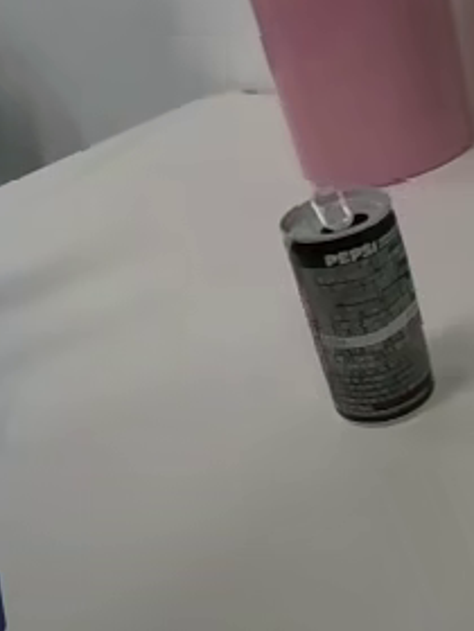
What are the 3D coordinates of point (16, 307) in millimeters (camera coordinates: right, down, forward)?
(-169, -6, 709)

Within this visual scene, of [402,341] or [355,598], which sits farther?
[402,341]

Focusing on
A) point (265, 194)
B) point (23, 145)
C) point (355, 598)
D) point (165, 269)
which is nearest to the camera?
point (355, 598)

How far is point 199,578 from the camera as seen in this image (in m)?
0.370

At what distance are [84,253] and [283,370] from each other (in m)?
0.323

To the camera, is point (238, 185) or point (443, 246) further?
point (238, 185)

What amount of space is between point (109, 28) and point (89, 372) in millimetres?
900

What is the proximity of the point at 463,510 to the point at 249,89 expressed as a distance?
0.829 m

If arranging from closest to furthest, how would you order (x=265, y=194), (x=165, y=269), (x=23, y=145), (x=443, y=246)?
(x=443, y=246), (x=165, y=269), (x=265, y=194), (x=23, y=145)

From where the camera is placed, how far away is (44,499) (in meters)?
0.459

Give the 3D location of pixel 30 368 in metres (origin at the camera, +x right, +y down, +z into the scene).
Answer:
(-0.135, 0.035, 0.600)

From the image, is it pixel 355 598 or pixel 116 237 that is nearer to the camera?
pixel 355 598

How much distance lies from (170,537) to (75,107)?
4.369ft

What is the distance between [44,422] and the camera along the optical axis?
531 millimetres

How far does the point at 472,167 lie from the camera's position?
2.248 ft

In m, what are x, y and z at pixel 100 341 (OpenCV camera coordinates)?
(-0.090, 0.018, 0.606)

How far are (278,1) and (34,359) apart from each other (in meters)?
0.316

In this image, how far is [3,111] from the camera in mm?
2001

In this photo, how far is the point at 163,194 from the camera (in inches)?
33.43

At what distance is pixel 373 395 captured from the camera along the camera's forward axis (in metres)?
0.413

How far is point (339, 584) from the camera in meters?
0.340

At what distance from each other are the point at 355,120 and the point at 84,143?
1.075m

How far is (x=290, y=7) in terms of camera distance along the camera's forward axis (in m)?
0.660
